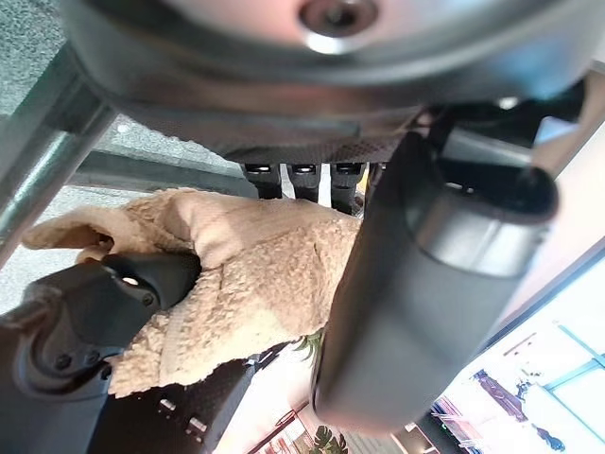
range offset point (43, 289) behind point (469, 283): 24 millimeters
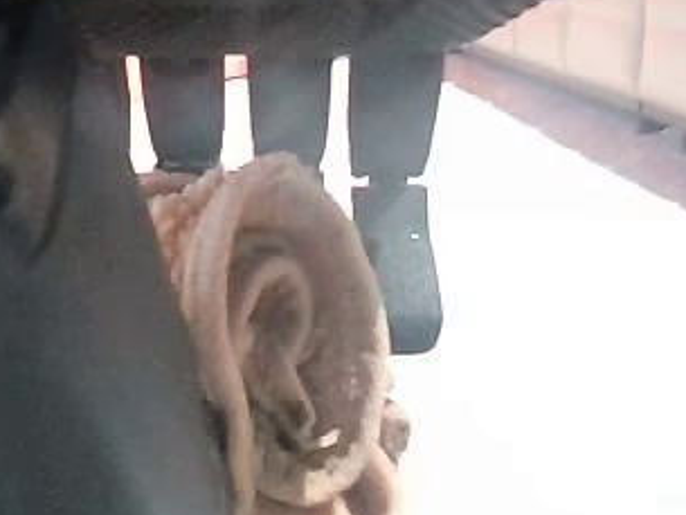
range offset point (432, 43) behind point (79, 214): 23 millimeters
